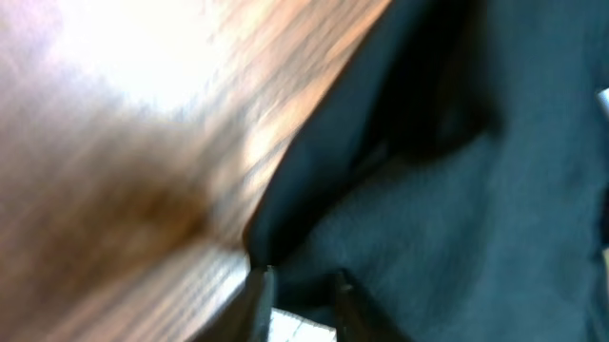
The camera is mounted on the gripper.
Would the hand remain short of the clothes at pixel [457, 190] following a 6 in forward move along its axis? No
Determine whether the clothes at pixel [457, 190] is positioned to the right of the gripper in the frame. Yes
